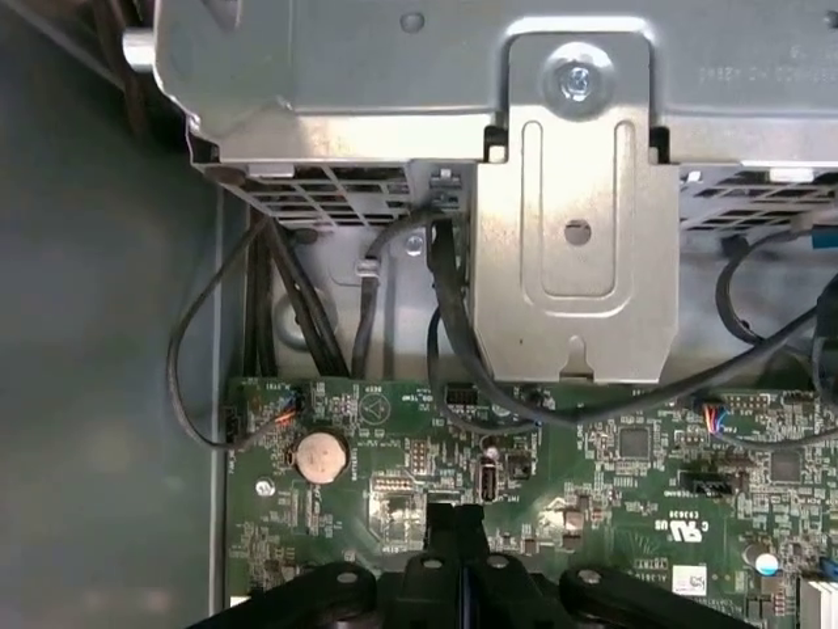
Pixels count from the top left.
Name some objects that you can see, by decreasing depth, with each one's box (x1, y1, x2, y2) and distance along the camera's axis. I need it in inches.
1. black cable: [242, 210, 261, 377], 8.8 in
2. black cable: [251, 232, 279, 377], 8.7 in
3. black cable: [266, 221, 348, 377], 8.6 in
4. silver metal bracket: [355, 258, 381, 279], 8.6 in
5. green circuit board: [227, 379, 838, 629], 7.9 in
6. black cable: [714, 427, 838, 452], 7.8 in
7. black cable: [715, 229, 813, 370], 7.4 in
8. black cable: [351, 207, 450, 379], 7.2 in
9. black cable: [429, 223, 816, 427], 5.2 in
10. silver metal bracket: [470, 33, 680, 383], 4.9 in

